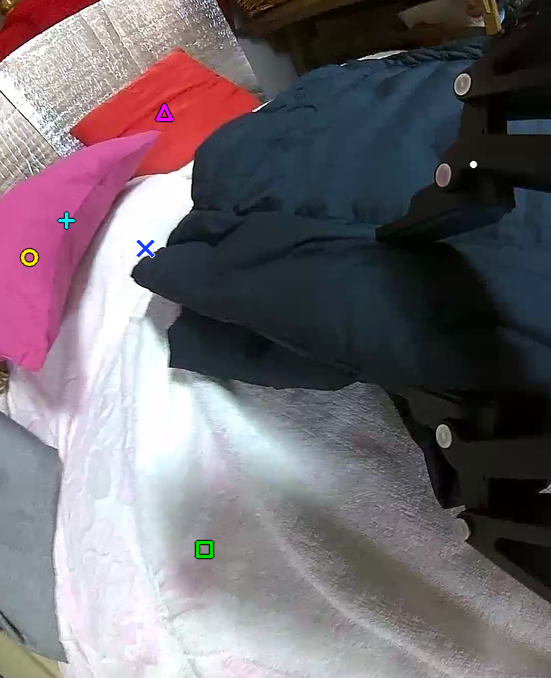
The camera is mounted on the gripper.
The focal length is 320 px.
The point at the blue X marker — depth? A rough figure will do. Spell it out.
Forty centimetres.
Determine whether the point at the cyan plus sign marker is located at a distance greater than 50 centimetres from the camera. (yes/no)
No.
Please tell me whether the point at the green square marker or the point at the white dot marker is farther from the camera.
The point at the green square marker.
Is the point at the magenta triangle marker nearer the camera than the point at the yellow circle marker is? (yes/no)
No.
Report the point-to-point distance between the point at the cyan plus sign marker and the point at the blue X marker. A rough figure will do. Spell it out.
Twelve centimetres.
